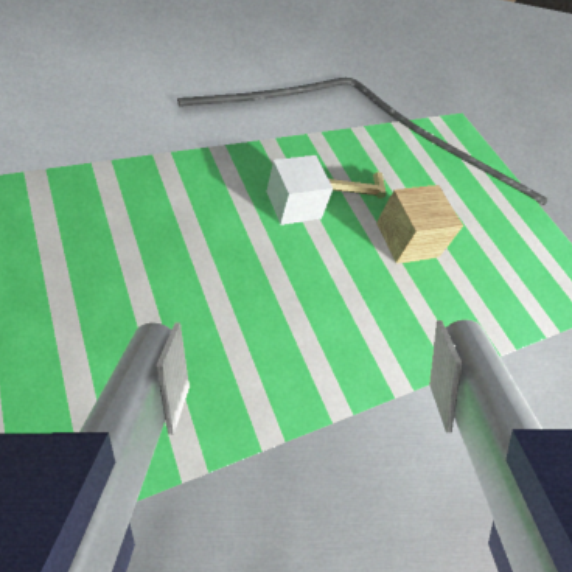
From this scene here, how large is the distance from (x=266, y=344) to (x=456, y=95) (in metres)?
0.342

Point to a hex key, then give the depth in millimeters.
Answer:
(361, 187), 376 millimeters

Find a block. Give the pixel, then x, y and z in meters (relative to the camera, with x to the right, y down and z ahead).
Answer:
(299, 188), at (0.009, -0.065, 0.328)

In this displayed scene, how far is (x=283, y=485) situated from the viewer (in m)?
0.260

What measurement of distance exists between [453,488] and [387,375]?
0.228 ft

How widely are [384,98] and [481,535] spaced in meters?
0.362

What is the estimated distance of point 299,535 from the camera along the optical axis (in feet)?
0.817

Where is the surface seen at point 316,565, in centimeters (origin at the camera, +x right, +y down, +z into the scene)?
(1.5, 13.2, 24.4)

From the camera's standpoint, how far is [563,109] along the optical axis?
0.507 metres

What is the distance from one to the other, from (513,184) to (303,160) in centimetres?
19.7

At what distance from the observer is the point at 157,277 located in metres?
0.310

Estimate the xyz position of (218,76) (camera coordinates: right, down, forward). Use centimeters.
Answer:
(-5.9, -18.3, 42.7)

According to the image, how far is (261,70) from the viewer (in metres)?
0.444

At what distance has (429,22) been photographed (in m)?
0.554

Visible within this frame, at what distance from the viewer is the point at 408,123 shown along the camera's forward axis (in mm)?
434

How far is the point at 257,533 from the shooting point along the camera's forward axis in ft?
0.808
